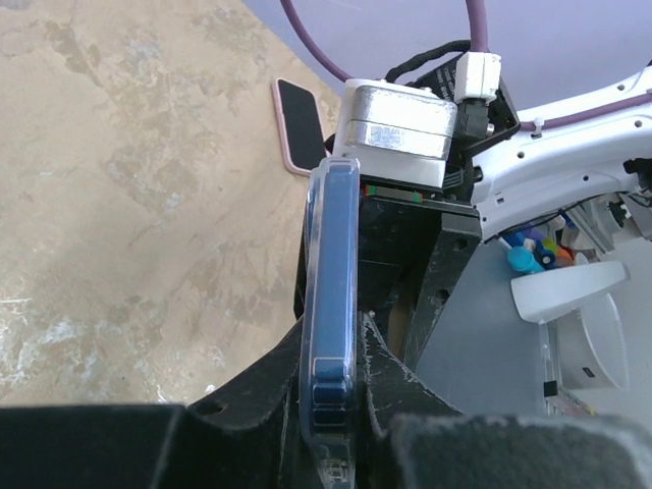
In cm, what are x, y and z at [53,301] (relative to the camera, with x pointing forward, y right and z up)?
(36.1, -21.4, -4.5)

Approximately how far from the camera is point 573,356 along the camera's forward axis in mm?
1010

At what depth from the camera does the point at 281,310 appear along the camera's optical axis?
1.637 ft

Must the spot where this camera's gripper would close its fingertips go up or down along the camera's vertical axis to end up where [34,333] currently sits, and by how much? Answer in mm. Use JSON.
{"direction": "down", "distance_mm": 42}

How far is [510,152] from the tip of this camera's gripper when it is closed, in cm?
25.0

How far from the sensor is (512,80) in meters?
0.671

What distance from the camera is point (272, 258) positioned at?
0.519 m

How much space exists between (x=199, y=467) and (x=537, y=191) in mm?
460

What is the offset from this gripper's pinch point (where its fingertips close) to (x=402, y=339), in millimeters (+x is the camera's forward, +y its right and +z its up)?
(91, 39, -27)

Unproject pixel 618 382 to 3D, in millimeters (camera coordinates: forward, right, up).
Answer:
(1082, 772, -364)

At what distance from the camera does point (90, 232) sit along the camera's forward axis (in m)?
0.399

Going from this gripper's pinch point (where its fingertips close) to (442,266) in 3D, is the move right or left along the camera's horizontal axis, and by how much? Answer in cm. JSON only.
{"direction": "right", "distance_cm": 5.6}

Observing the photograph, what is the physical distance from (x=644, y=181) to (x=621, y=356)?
3.317 feet

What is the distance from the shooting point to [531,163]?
1.093 feet

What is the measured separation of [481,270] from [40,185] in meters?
0.698

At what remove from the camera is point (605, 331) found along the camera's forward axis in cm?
114.1

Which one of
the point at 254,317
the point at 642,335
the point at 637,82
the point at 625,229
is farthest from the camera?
the point at 642,335

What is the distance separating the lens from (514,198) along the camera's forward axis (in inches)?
17.62

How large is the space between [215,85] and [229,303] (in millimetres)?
285

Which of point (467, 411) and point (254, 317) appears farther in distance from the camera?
point (467, 411)

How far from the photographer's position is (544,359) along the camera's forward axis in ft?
2.815

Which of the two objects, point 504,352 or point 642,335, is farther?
point 642,335

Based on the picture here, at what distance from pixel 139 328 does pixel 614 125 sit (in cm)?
42.8

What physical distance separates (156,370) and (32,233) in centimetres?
14.9

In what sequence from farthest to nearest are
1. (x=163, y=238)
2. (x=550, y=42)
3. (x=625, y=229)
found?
(x=625, y=229) → (x=550, y=42) → (x=163, y=238)

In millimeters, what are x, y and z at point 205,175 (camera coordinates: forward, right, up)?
(503, -134, 77)

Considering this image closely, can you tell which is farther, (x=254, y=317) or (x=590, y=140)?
(x=254, y=317)
